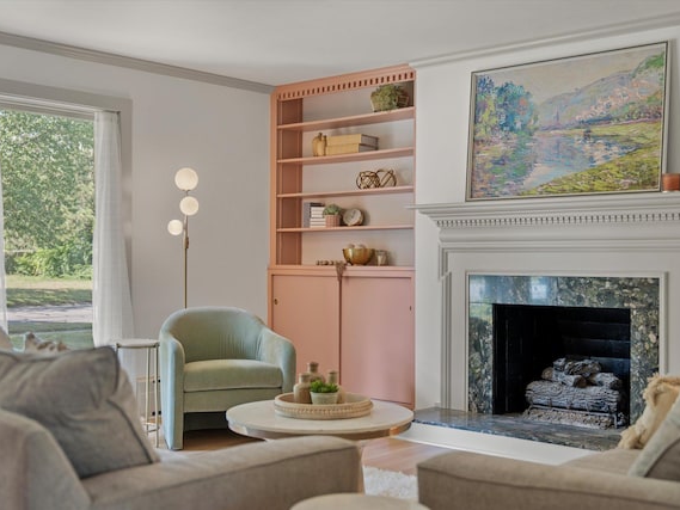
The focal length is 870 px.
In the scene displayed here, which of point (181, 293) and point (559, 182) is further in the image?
point (181, 293)

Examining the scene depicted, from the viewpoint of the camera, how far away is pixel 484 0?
4.66 meters

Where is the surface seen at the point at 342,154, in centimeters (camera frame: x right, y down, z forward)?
(2, -77, 671)

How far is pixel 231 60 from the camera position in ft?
20.2

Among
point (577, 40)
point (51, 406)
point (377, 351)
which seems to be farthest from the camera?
point (377, 351)

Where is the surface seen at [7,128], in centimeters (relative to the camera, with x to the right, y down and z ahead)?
(-215, -82, 563)

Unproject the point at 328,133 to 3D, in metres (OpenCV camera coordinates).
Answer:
(-0.10, -1.00, 7.13)

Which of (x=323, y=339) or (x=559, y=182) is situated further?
(x=323, y=339)

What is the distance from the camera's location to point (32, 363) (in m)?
2.12

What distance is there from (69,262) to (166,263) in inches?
28.7

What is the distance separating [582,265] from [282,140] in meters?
2.89

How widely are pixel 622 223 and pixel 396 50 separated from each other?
1.90 metres

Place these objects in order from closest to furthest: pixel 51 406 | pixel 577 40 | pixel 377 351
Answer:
pixel 51 406 → pixel 577 40 → pixel 377 351

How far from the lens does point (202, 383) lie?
5256 millimetres

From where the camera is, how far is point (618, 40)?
5.25 metres

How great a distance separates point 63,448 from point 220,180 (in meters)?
4.88

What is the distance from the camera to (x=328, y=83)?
6.77 m

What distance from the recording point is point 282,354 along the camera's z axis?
5.45 meters

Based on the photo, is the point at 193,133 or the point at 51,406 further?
the point at 193,133

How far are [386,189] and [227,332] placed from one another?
1617 mm

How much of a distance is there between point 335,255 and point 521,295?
6.37ft

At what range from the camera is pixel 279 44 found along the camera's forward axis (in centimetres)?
569

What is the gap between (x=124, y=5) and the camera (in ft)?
15.8
